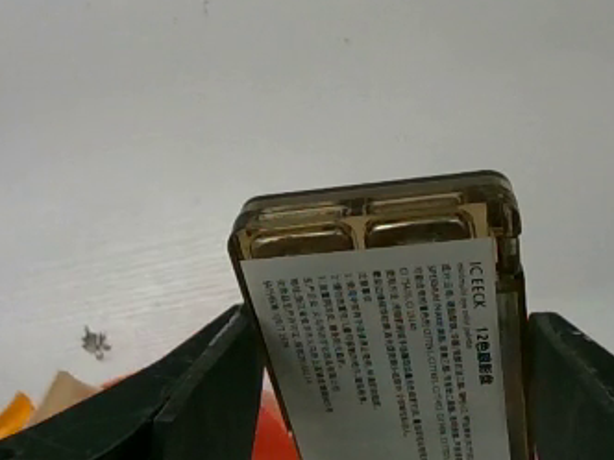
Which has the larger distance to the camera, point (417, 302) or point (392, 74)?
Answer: Point (392, 74)
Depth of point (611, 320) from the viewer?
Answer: Approximately 388 millimetres
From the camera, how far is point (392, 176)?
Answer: Approximately 438 millimetres
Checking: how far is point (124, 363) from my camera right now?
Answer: Approximately 442 millimetres
